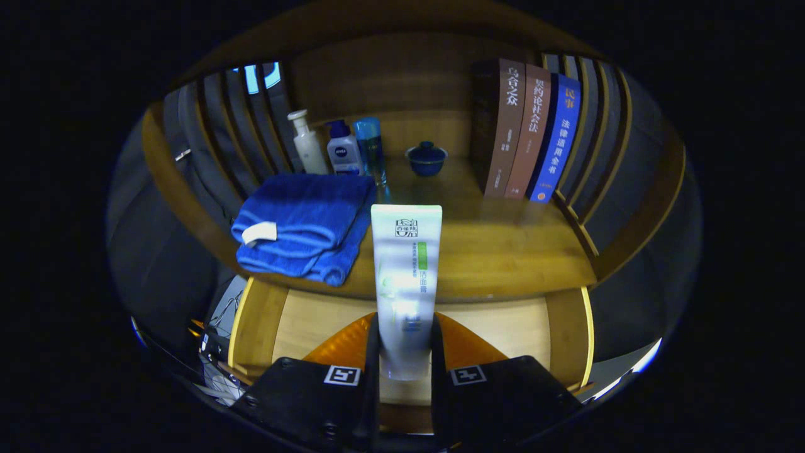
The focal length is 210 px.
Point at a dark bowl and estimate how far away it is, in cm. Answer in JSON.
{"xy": [426, 158], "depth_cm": 32.2}
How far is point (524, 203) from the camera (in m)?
0.299
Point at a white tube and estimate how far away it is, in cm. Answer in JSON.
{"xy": [406, 225], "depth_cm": 10.6}
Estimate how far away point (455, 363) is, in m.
0.070
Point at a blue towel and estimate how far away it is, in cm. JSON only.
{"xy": [309, 260], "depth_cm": 21.8}
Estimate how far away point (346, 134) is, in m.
0.309
